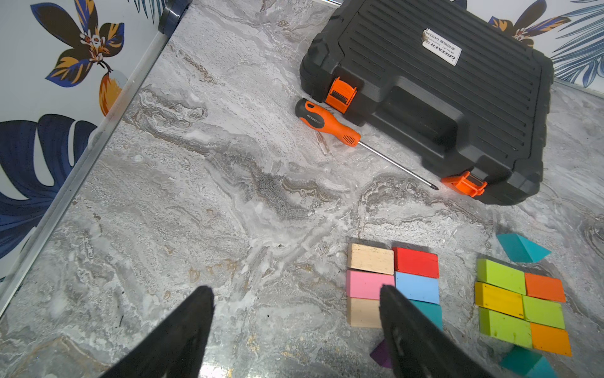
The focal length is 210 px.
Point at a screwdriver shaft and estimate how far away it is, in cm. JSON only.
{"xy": [361, 143], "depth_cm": 33.4}
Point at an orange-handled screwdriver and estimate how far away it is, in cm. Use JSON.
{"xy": [315, 116], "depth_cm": 31.8}
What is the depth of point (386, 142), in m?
0.356
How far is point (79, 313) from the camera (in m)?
0.235
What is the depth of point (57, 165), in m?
0.289
